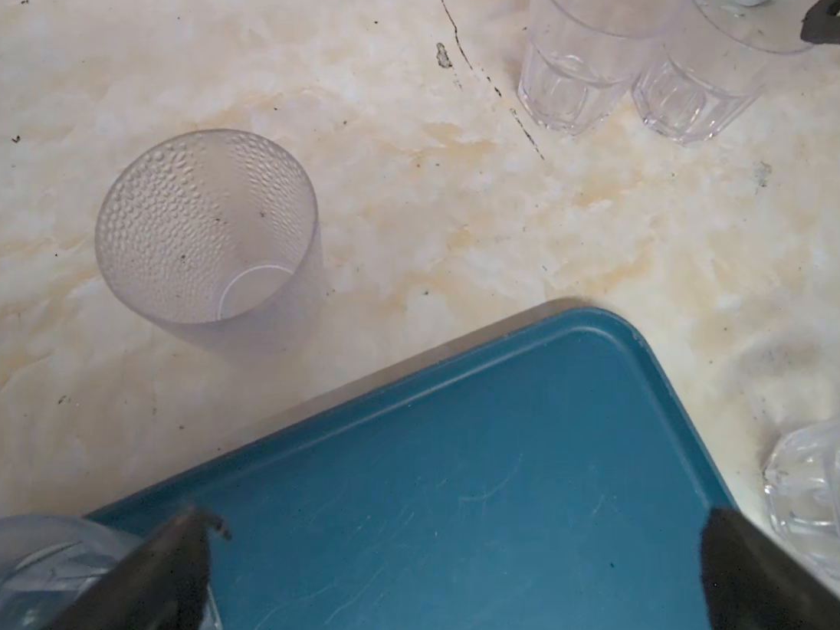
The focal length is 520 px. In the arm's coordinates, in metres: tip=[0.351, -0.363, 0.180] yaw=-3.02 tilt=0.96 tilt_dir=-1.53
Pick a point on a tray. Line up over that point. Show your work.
Tray: at (506, 428)
Going straight down, the gripper lands at: (410, 539)
Gap right in the image ≈ 0.048 m
Gap up in the image ≈ 0.048 m
Image right, in the arm's axes = (cos(yaw), sin(yaw)) = (cos(-3.02), sin(-3.02)) = (-0.993, -0.121)
Image up, in the arm's axes = (-sin(yaw), cos(yaw)) = (0.121, -0.993)
Move = gap right × image right + gap up × image up = 0.048 × (-0.993, -0.121) + 0.048 × (0.121, -0.993) = (-0.042, -0.053) m
Target = tip + move = (0.351, -0.363) + (-0.042, -0.053) = (0.309, -0.416) m
Length of the move = √((-0.042)² + (-0.053)²) = 0.068 m
Lined up already (within 0.02 m)? 0.068 ≥ 0.02, so no
